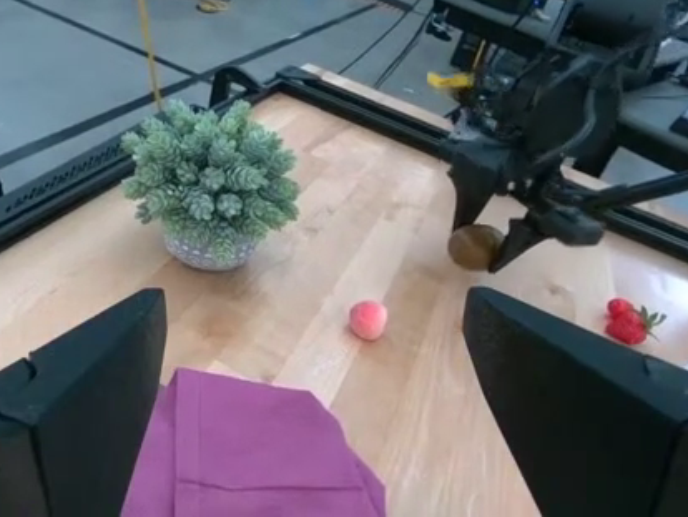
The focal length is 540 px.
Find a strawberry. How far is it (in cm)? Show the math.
Location: (630, 324)
Endpoints: (616, 315), (654, 334)
Span in the image = √((654 − 616)² + (334 − 315)²) = 42 px
Real span ≈ 4.1 cm
Distance = focal length × real span / span in the image = 540 × 4.1 / 42 = 52.7 cm
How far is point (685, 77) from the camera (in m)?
1.290
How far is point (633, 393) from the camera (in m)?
0.064
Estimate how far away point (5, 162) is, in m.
1.937
